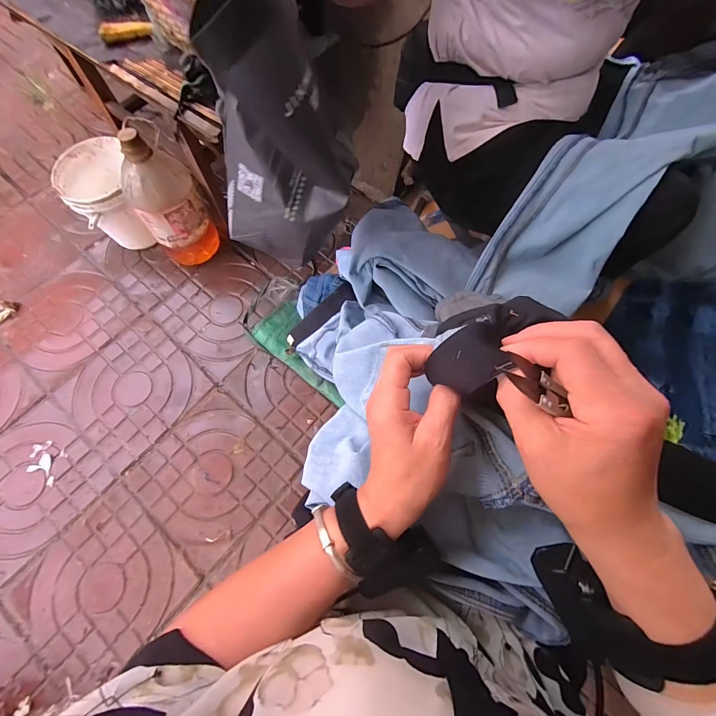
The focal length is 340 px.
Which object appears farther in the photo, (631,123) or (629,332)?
(629,332)

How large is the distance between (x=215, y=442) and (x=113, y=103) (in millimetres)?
933

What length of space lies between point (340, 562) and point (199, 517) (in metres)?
0.687

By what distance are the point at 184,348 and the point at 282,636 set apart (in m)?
0.843

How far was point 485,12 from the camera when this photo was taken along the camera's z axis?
50.9cm

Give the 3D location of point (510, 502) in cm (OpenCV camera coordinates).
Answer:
(12.3, 11.7, 28.1)

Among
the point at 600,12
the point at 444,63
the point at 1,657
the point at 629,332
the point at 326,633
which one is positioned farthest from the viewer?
the point at 629,332

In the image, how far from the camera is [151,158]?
747mm

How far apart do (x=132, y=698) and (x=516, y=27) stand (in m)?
0.843

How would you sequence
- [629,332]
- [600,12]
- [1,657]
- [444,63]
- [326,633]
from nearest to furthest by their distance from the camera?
[326,633] → [600,12] → [444,63] → [1,657] → [629,332]

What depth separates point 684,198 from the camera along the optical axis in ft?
1.782

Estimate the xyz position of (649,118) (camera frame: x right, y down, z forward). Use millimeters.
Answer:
(531, -439, 626)

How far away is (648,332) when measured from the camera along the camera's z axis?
3.003 ft

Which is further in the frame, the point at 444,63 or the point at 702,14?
the point at 702,14

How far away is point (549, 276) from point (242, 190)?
52.8cm

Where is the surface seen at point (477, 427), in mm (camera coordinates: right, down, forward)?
(104, 60, 302)

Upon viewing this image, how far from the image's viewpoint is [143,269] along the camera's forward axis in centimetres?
103.7

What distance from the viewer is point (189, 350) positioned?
3.073 ft

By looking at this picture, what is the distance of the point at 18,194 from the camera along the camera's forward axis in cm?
117.9

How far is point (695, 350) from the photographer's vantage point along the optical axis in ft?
2.774

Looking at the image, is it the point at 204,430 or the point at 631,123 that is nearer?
the point at 631,123

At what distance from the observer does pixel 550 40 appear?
0.504m

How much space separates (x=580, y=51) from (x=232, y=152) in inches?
21.90
